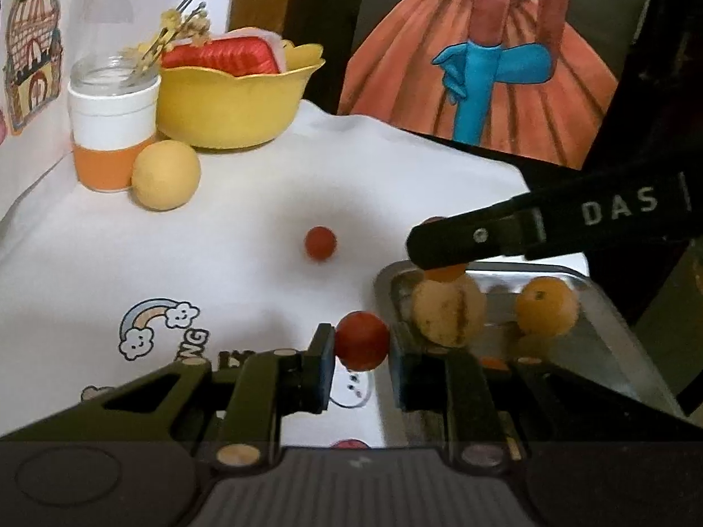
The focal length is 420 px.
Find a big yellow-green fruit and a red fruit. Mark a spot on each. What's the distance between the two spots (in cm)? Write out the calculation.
Big yellow-green fruit: pixel (167, 169), depth ≈ 29.7 cm
Red fruit: pixel (321, 242), depth ≈ 30.5 cm
Difference across the image ≈ 13.3 cm
Depth difference = 30.5 - 29.7 = 0.8 cm
Total distance = sqrt(difference across the image^2 + depth difference^2) = sqrt(13.3^2 + 0.8^2) = 13.3 cm
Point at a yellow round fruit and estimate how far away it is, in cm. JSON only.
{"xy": [546, 303], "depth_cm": 26.3}
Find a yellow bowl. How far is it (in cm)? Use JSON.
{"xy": [205, 107], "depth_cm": 35.5}
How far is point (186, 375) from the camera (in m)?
0.09
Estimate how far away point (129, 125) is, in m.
0.29
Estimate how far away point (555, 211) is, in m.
0.10
